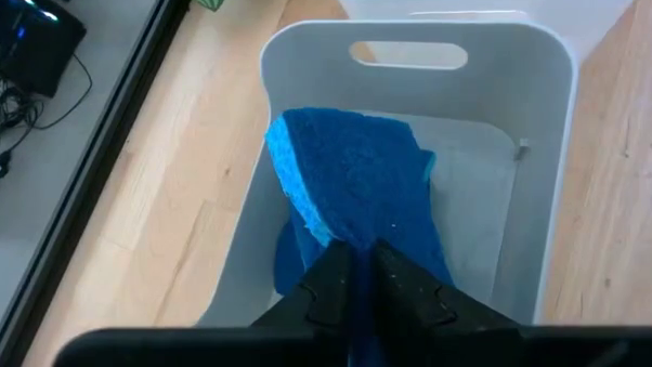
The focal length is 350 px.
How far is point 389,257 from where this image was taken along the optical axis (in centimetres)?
8.9

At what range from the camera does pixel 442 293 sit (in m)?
0.07

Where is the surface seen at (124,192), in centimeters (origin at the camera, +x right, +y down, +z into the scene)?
(-18.1, 0.8, 31.1)

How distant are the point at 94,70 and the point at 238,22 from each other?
79.36 inches

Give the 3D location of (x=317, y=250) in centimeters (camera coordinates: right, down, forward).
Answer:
(-0.3, 2.1, 11.1)

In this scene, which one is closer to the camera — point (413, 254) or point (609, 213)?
point (413, 254)

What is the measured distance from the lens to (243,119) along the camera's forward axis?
0.952 feet

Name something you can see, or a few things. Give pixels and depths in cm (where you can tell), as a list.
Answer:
- blue sponge (353,185): 11.7 cm
- white bin (537,153)

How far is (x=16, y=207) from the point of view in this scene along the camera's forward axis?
1.80 m

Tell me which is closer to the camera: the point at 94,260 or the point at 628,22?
the point at 628,22

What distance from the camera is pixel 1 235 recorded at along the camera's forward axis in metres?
1.77

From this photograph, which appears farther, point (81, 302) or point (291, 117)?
point (81, 302)

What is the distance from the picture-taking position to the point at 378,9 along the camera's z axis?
18.5 cm

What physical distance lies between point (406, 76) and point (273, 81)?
0.234 ft

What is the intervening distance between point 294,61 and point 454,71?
0.08 meters

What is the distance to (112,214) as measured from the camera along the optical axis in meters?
0.31

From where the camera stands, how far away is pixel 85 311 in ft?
0.95

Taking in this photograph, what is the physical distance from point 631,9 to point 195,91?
0.32 meters
